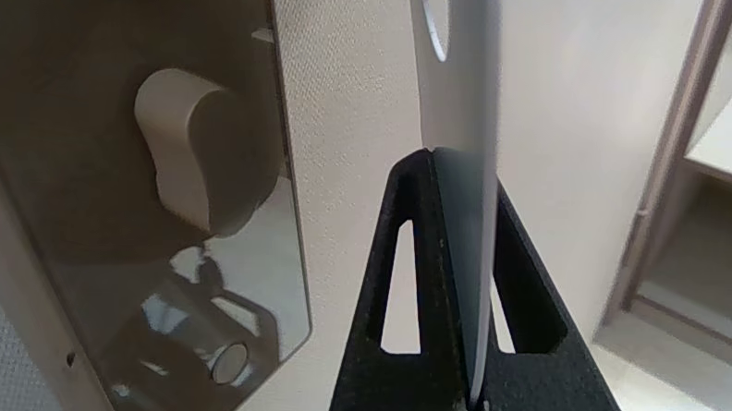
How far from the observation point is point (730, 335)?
113.1 centimetres

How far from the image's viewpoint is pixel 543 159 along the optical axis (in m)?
0.50

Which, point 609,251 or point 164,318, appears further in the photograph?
point 609,251

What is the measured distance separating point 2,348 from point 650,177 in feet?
3.38

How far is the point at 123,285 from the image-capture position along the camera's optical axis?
0.15 metres

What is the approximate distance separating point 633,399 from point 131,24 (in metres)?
1.19

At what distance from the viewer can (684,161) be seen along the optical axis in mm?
1025

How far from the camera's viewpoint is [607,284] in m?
1.08

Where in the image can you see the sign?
(474, 41)

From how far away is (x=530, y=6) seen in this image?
1.216 ft

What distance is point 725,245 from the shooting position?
131.4cm

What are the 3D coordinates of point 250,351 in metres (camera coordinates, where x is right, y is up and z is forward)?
(-0.038, -0.048, 0.201)

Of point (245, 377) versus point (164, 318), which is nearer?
point (164, 318)

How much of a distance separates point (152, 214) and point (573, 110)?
0.45 metres

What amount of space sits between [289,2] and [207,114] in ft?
0.29

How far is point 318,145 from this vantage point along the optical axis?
0.25m

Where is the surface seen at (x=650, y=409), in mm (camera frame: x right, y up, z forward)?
(524, -375, 1084)

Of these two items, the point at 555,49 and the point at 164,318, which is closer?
the point at 164,318
